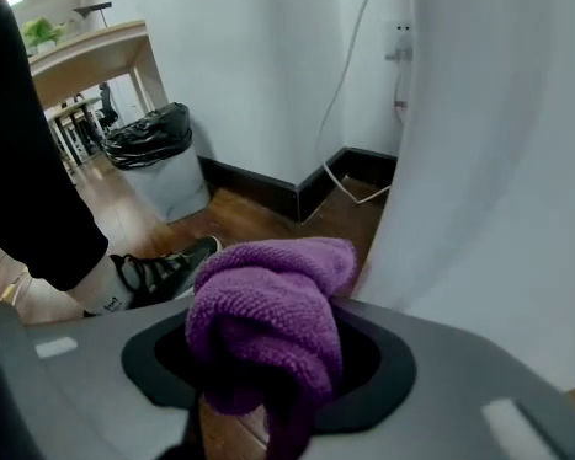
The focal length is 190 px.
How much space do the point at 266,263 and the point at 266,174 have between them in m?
0.412

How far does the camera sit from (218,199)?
580 millimetres

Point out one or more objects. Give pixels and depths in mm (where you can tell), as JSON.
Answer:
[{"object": "tall white plastic water dispenser", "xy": [520, 203]}, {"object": "purple terry cloth", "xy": [267, 319], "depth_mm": 57}]

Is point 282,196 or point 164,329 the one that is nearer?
point 164,329

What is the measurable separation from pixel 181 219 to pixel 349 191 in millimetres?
535

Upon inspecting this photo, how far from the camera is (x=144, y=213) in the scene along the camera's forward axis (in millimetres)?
604

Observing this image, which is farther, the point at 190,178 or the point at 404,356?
the point at 190,178

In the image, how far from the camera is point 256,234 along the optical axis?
473 millimetres

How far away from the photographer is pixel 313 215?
1.614 feet

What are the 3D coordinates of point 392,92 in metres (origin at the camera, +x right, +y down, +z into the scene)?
(0.261, -0.319, 0.347)

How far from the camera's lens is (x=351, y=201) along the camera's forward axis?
1.677 feet

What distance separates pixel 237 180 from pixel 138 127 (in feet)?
0.997

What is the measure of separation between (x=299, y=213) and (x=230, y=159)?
26.4 centimetres

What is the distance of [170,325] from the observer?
0.203ft

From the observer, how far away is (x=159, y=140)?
1.168ft

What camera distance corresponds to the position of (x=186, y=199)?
0.511 metres

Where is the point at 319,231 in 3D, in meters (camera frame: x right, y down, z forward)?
(0.079, 0.005, 0.456)

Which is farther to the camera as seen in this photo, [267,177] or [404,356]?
[267,177]
